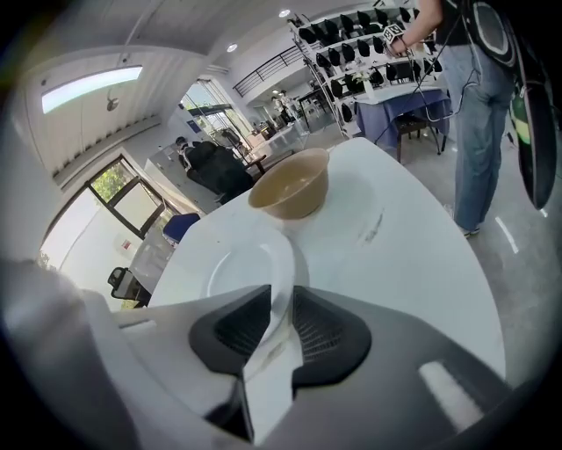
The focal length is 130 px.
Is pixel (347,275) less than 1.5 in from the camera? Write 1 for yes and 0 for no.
0
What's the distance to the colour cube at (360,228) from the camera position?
not in view
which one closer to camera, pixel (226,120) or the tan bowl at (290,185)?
the tan bowl at (290,185)
